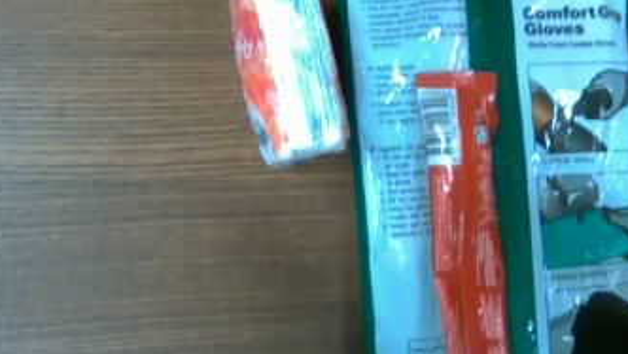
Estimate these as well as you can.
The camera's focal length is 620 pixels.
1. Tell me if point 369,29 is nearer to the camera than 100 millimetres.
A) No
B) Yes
A
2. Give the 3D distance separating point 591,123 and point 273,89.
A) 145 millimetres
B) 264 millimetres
A
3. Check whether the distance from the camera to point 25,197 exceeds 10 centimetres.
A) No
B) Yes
B
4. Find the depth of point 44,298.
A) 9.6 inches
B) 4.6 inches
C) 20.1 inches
A
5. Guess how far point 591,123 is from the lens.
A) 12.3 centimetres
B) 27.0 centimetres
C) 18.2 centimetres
B
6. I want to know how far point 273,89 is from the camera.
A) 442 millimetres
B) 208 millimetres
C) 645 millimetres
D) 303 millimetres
B
